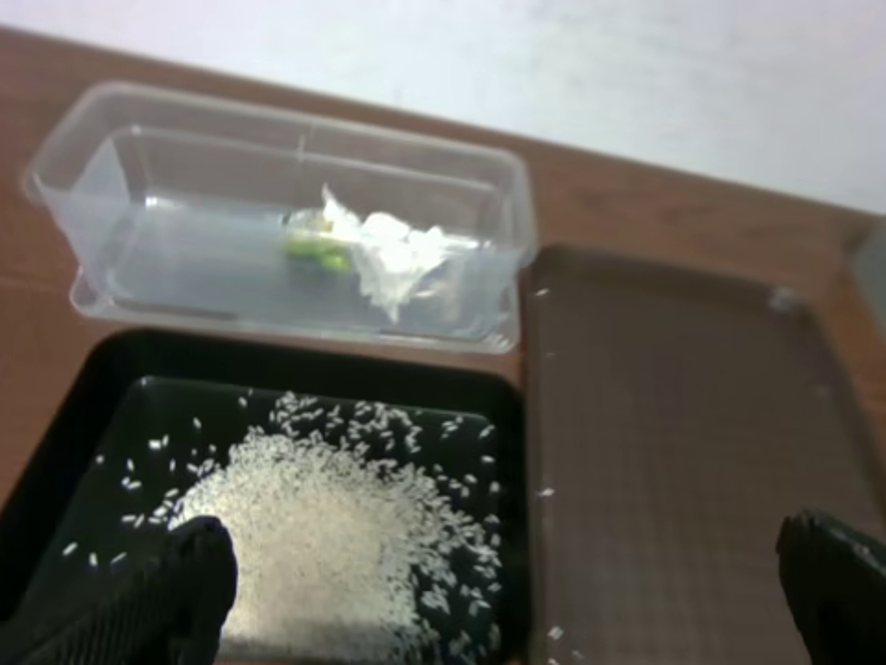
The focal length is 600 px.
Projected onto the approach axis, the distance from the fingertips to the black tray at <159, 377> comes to 27.5 centimeters.
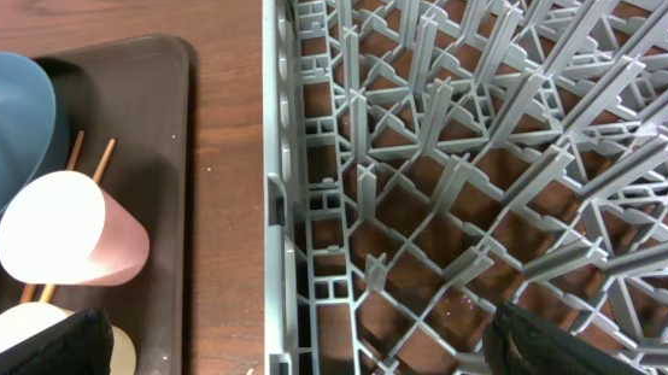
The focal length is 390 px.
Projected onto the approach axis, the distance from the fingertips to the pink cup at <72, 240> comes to 14.1 centimeters.
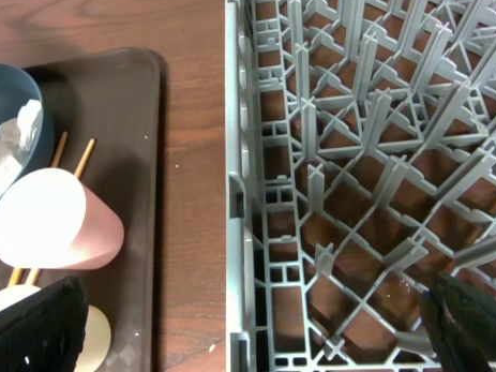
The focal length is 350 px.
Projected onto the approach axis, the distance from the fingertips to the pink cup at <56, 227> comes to 14.1 centimeters.
